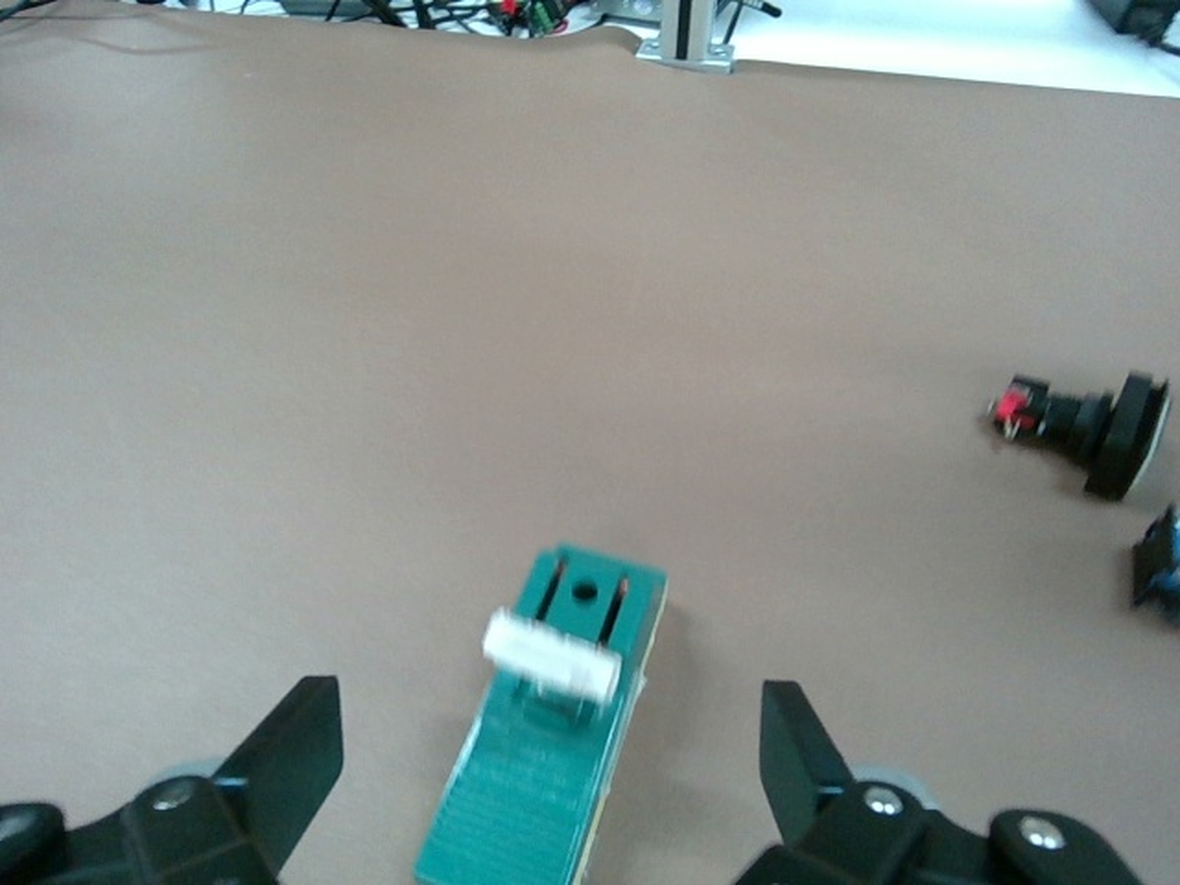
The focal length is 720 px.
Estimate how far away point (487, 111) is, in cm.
54.8
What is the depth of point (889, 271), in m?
0.415
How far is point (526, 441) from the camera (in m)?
0.336
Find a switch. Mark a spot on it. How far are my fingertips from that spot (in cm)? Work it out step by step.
Where the fingertips would meet: pixel (550, 720), depth ≈ 16.4 cm
Switch: pixel (539, 773), depth ≈ 21.2 cm
Forward = object depth - fingertip depth = 21.2 - 16.4 = 4.8 cm
Right of the fingertips ≈ -0.6 cm
Down from the fingertips ≈ 3.4 cm
Straight-line distance = sqrt(forward^2 + right^2 + down^2) = sqrt(4.8^2 + (-0.6)^2 + 3.4^2) = 5.9 cm
